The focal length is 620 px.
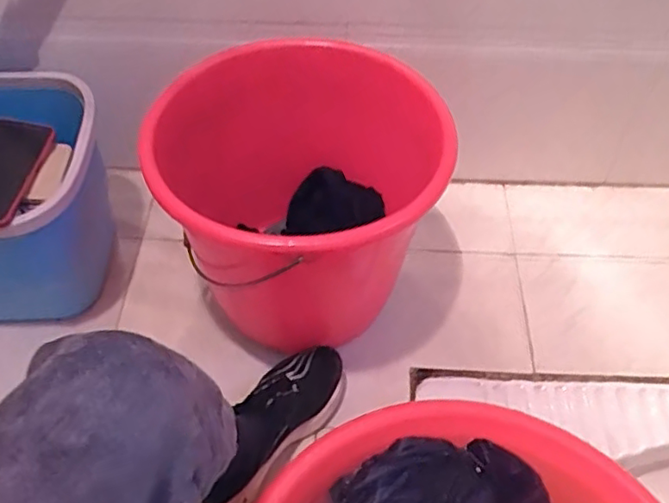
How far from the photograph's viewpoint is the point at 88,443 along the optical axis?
320mm

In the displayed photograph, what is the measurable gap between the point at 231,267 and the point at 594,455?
447mm

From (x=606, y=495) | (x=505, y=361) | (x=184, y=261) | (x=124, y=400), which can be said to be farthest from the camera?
(x=184, y=261)

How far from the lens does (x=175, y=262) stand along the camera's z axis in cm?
100.2

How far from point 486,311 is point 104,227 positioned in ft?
2.076

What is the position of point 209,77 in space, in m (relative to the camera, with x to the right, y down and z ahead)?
(-0.155, -0.215, 0.761)

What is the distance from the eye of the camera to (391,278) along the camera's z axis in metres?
0.855

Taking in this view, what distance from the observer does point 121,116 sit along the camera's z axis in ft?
3.473

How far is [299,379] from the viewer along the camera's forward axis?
31.29 inches

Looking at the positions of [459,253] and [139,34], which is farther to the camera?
[459,253]

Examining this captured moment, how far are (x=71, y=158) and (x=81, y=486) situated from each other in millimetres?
567

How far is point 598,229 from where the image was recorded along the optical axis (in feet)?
3.457

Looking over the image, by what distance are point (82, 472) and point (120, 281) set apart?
0.762 m

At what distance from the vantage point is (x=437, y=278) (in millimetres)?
995

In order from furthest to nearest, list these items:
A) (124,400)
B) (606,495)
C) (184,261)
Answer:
(184,261) > (606,495) > (124,400)

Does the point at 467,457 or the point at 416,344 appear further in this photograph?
the point at 416,344

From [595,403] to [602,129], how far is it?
0.450m

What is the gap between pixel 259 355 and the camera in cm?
94.6

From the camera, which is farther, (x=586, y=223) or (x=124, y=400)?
(x=586, y=223)

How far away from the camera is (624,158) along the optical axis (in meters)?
1.072

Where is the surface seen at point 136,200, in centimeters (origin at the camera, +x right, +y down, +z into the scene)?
(-34.4, -8.8, 106.5)

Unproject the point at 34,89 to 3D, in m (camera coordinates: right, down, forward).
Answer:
(-0.432, -0.233, 0.879)

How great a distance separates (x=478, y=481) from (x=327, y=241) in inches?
12.11
